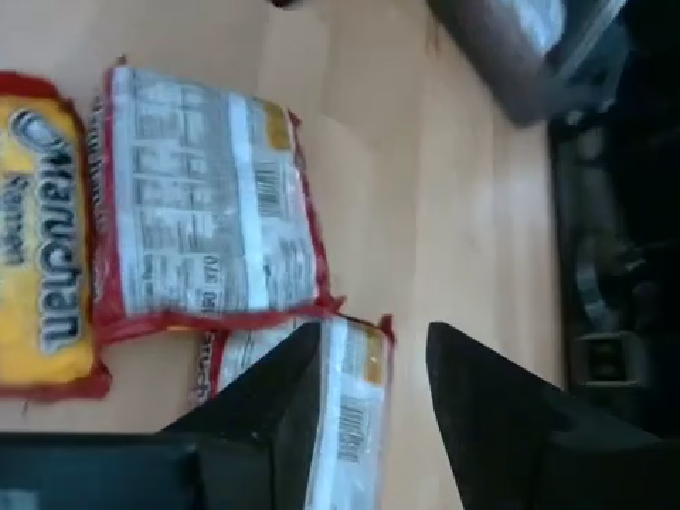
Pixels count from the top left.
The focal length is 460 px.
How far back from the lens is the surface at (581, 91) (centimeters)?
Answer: 42.9
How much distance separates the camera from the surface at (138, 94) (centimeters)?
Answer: 20.3
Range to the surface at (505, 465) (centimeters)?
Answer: 6.8
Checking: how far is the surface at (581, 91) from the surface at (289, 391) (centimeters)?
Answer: 46.2
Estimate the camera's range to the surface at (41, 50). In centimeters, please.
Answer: 21.6
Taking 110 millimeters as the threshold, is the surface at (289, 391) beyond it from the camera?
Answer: no
